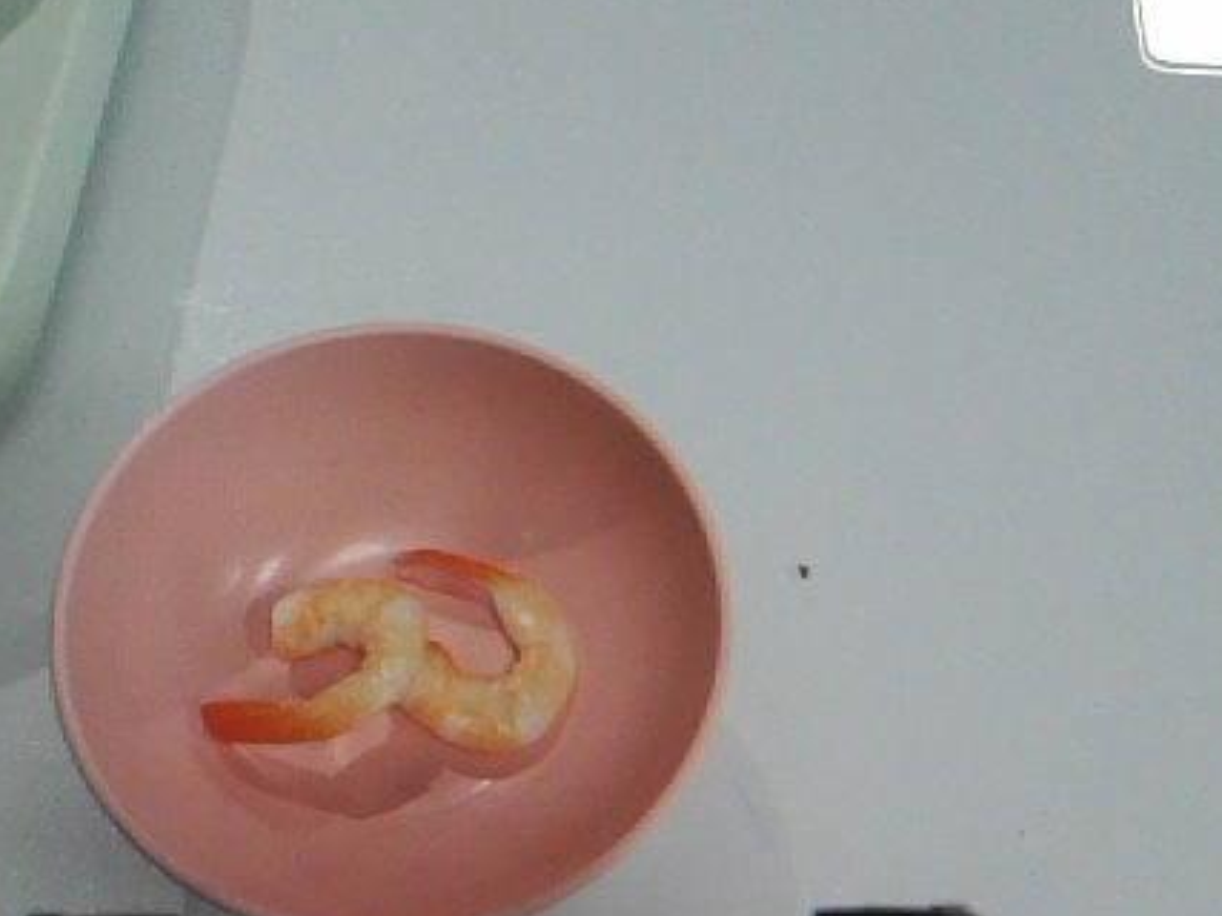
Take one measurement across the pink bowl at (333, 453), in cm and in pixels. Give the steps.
Real size ≈ 13.2 cm
Edge pixels: (55, 634), (725, 634)
Size in the image = 725 - 55 = 670 px
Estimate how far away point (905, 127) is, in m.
0.41
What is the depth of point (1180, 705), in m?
0.34
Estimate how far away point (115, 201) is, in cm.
39.6
